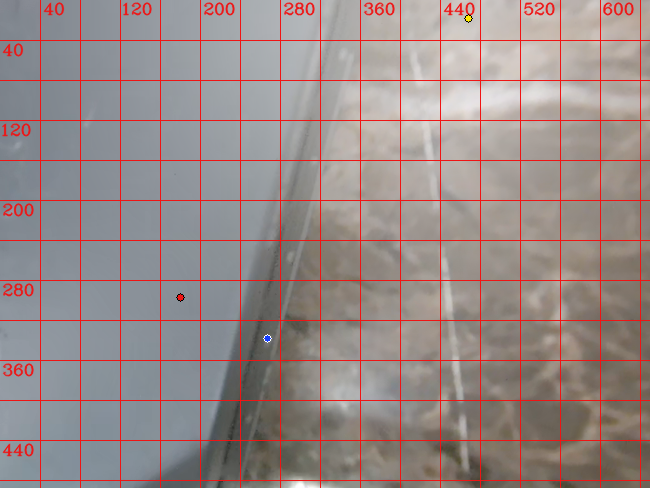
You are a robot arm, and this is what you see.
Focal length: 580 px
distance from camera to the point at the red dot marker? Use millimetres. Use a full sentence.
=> In this image, the depth of the point at the red dot marker is roughly 81 millimeters.
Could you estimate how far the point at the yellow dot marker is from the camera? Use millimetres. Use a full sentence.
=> Measured from the camera, the point at the yellow dot marker is 82 millimeters away.
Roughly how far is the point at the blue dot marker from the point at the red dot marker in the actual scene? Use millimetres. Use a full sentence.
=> The Euclidean distance from the point at the blue dot marker to the point at the red dot marker measures 19 millimeters.
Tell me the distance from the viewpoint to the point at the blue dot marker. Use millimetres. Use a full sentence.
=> From the look of it, the point at the blue dot marker is 94 millimeters from the camera.
